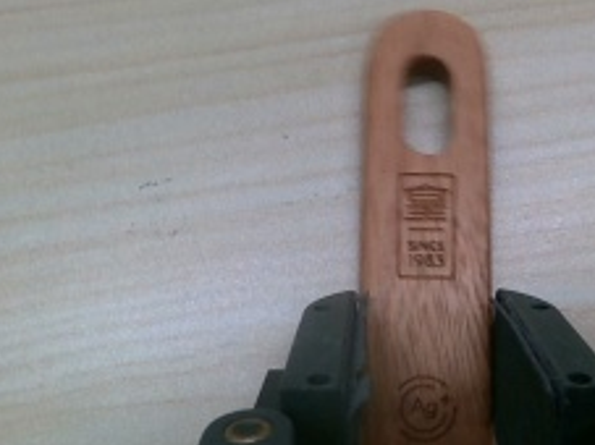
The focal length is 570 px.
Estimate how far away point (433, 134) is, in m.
0.105
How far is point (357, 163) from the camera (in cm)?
11.6
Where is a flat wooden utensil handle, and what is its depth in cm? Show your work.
Pixel: (425, 252)
Endpoints: (368, 312), (488, 312)
Size in the image = 488 - 368 = 120 px
True size ~ 1.9 cm
Depth = focal length * true size / size in the image = 570 * 1.9 / 120 = 9.0 cm
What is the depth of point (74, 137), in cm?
11.7
